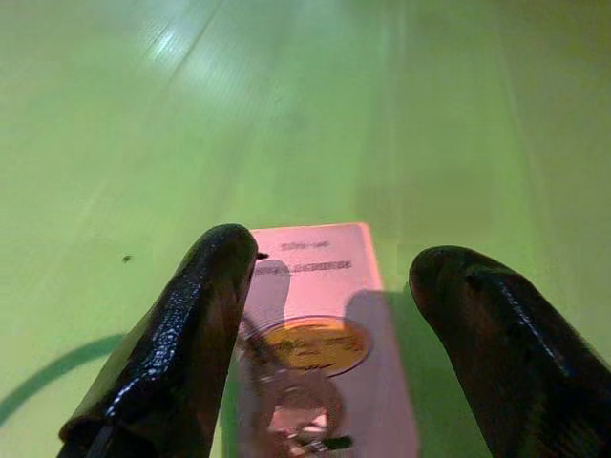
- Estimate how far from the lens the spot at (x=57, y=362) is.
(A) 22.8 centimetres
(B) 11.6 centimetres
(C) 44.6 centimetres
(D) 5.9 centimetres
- B
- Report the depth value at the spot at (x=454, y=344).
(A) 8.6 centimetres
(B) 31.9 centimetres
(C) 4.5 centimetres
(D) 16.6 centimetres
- A
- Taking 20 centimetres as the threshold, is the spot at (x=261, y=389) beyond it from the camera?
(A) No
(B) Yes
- A
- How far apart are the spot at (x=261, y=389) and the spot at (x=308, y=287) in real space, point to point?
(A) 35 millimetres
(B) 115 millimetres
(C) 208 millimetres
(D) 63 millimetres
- A
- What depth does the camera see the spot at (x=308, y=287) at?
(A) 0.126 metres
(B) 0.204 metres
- A
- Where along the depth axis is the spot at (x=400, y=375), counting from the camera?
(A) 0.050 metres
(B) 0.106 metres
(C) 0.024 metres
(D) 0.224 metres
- B
